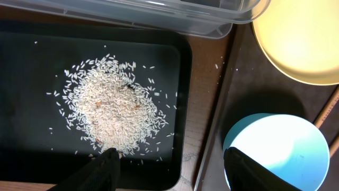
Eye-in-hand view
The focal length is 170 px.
- required TCP move to reach the black tray at column 31, row 69: Left: 18.0 cm; up: 0.6 cm; forward: 14.3 cm.
